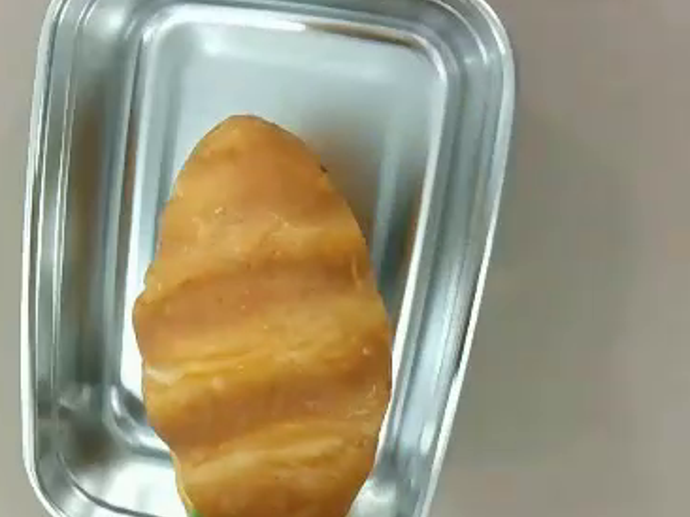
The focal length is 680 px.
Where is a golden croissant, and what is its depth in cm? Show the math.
Pixel: (264, 355)
Edges: (142, 370), (379, 431)
Apparent size = √((379 − 142)² + (431 − 370)²) = 245 px
Actual size ≈ 4.2 cm
Distance from the camera = focal length × actual size ÷ apparent size = 680 × 4.2 ÷ 245 = 11.7 cm
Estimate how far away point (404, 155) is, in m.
0.22
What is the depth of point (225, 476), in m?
0.11
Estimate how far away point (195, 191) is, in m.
0.12
